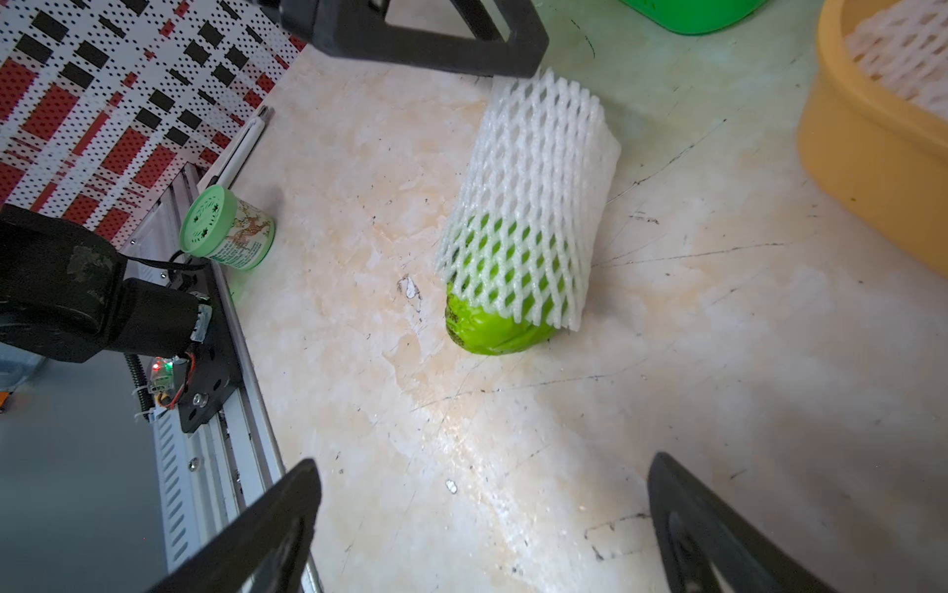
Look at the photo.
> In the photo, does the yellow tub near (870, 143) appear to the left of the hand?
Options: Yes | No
No
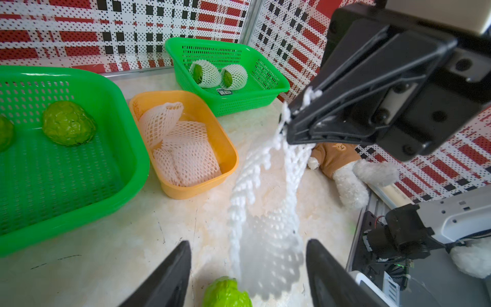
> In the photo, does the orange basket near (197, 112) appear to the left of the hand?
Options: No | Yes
Yes
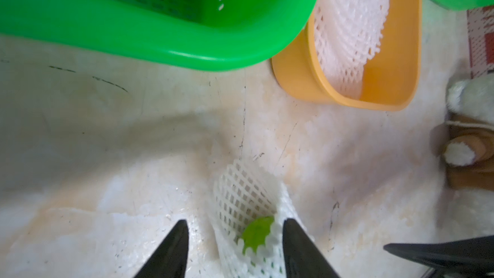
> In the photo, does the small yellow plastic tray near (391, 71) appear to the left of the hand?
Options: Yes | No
No
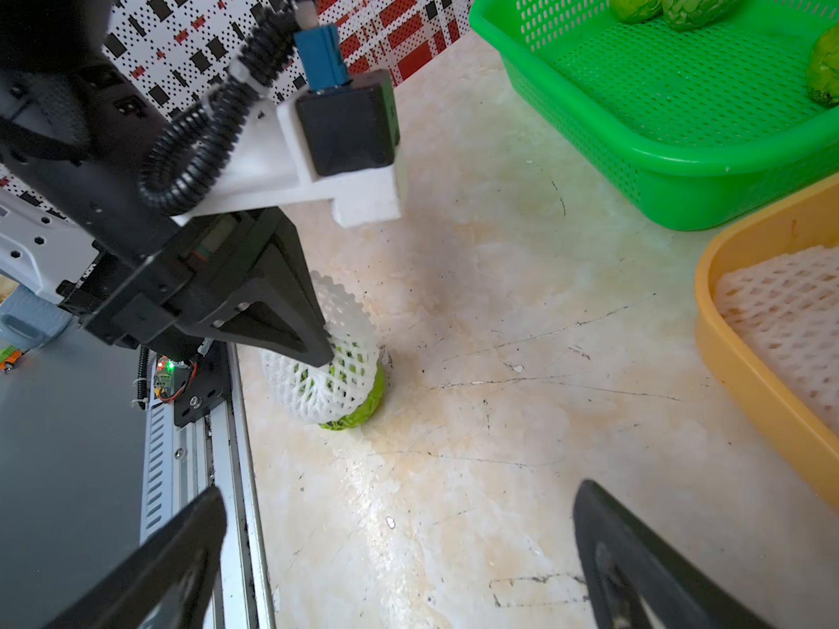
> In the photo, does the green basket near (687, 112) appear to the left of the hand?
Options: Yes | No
No
